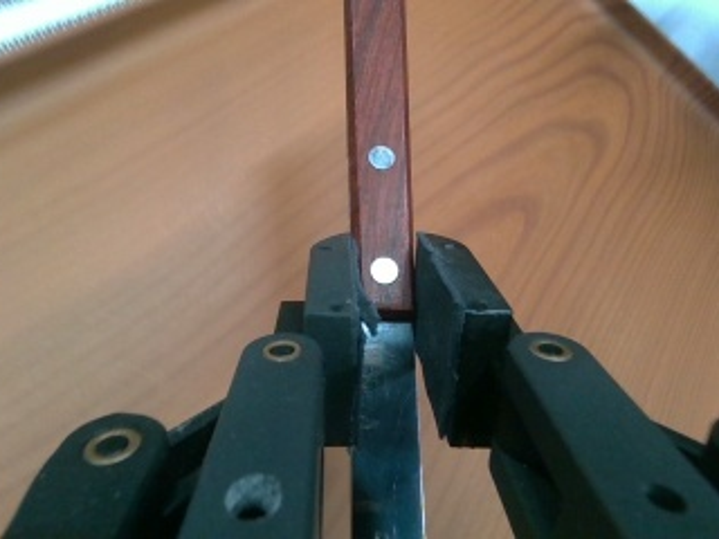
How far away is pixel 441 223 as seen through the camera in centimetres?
18.3

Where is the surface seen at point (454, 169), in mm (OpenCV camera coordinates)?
(38, -40, 196)

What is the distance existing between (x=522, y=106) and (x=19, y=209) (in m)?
0.204

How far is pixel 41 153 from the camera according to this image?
13.5 cm

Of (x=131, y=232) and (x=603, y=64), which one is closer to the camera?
(x=131, y=232)

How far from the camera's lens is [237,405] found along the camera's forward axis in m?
0.061

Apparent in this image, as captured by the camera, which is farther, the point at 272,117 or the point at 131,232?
the point at 272,117

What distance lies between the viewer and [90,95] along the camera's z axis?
0.147 m

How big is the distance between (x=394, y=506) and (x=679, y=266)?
0.202 meters

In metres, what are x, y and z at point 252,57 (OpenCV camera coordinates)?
(-0.040, -0.078, 0.178)

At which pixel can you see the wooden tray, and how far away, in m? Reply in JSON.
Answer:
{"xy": [82, 223], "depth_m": 0.132}

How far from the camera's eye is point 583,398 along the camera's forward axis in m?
0.064

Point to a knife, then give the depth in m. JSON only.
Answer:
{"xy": [380, 135], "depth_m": 0.107}

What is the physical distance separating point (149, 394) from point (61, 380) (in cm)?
2.1

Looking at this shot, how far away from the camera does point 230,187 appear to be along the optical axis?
15.4 centimetres

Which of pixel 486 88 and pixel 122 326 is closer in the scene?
pixel 122 326

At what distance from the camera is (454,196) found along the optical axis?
0.624 ft

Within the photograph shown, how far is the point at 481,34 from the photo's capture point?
0.781 ft

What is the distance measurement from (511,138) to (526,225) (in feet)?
0.143
